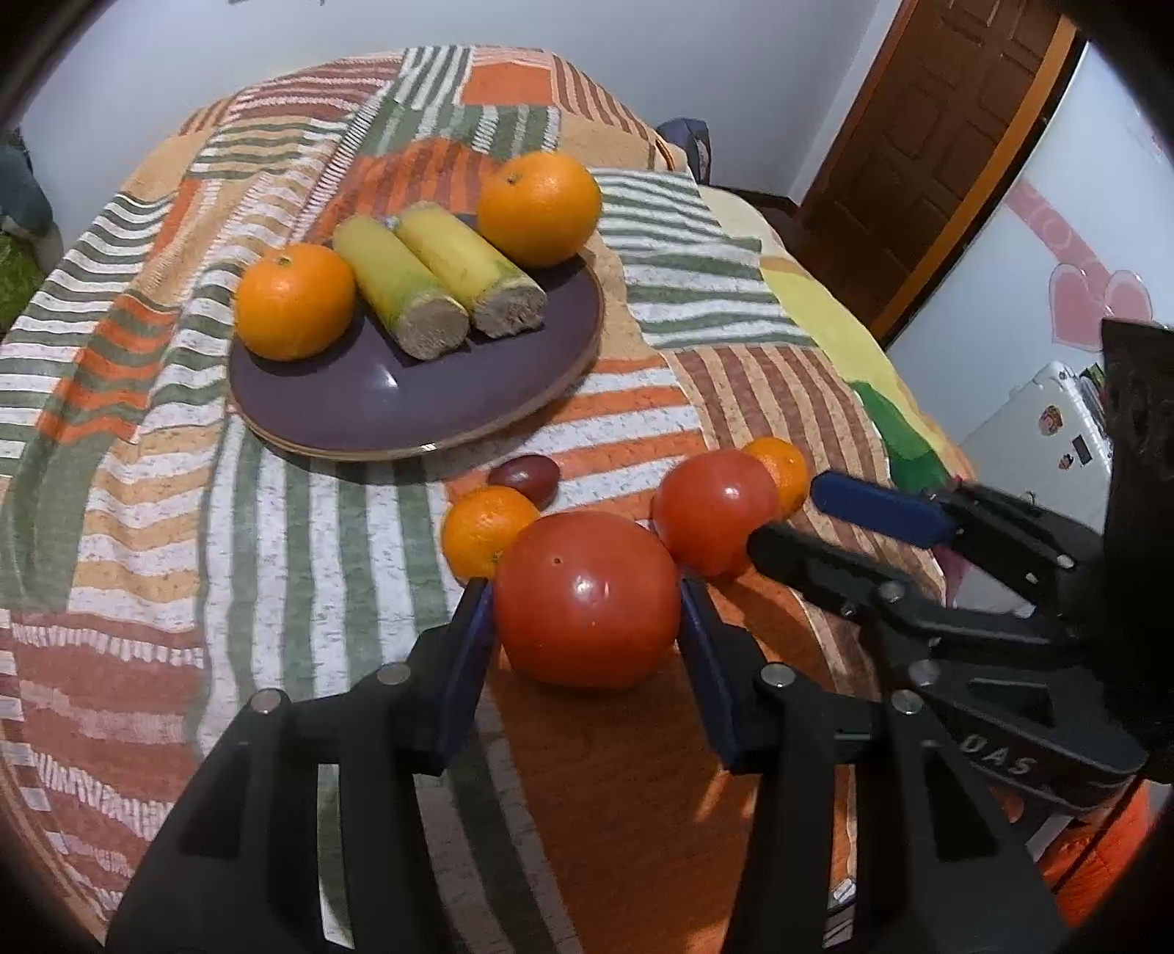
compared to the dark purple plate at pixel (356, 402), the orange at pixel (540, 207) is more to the right in this shot.
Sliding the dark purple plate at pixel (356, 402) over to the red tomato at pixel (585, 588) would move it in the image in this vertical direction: down.
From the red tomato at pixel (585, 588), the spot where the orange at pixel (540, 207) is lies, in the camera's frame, 2.3 cm to the left, 15.3 cm up and 9.3 cm forward.
